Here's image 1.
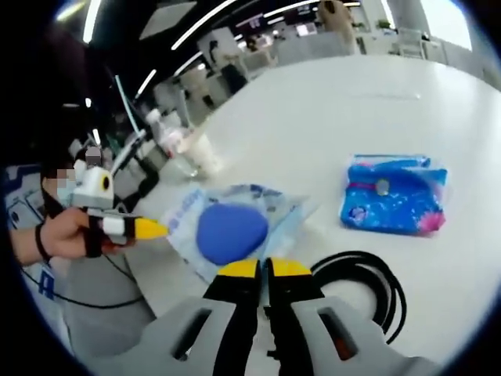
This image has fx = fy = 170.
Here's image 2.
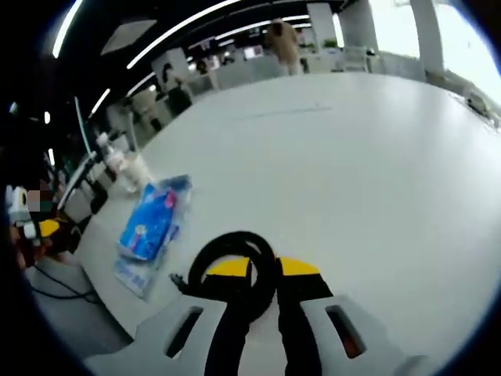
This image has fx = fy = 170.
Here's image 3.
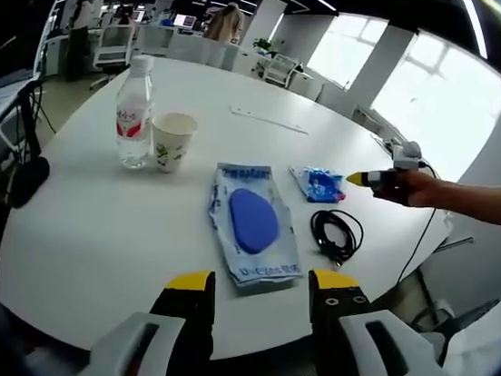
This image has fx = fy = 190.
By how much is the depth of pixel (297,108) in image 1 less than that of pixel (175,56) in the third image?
51.3 centimetres.
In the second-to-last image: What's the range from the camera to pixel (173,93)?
~282.3 centimetres.
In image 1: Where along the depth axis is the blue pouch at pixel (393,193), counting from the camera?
~13.7 centimetres.
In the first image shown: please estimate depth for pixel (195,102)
~384.0 centimetres.
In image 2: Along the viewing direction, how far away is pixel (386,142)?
~23.6 centimetres.
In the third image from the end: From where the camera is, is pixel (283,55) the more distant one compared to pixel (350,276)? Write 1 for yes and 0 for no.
1
